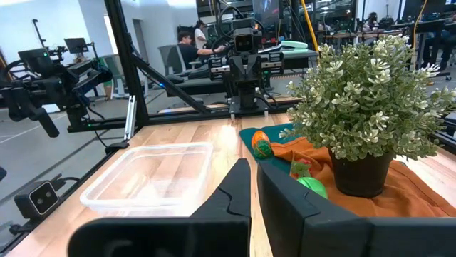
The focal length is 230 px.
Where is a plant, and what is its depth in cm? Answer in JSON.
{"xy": [368, 113], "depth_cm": 26.0}
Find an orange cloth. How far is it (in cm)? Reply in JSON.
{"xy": [407, 199], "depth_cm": 31.3}
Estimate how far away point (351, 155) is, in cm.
26.1
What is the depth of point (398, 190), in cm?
33.0
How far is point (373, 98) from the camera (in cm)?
25.0
